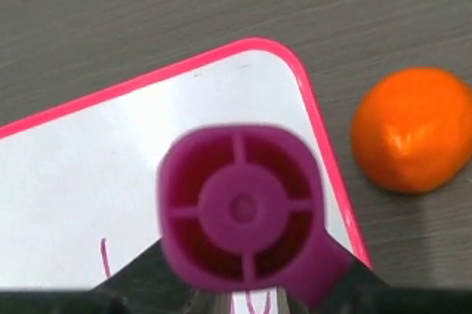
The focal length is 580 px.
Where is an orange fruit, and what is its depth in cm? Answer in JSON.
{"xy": [419, 122], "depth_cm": 34.1}
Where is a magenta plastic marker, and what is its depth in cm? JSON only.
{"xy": [241, 209], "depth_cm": 6.4}
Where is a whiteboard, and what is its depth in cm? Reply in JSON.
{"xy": [37, 203], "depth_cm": 28.9}
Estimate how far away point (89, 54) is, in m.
0.61
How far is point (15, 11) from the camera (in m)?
0.72
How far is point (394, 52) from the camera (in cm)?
44.2
